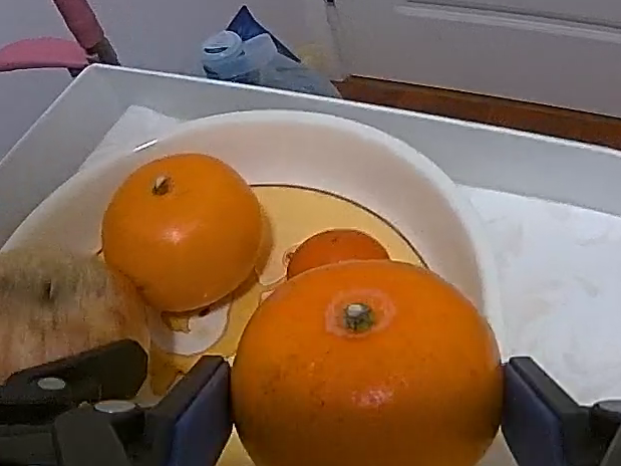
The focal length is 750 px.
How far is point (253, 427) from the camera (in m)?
0.128
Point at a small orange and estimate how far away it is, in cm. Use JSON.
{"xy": [364, 390], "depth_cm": 12.1}
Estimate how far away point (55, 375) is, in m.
0.181
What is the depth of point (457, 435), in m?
0.124
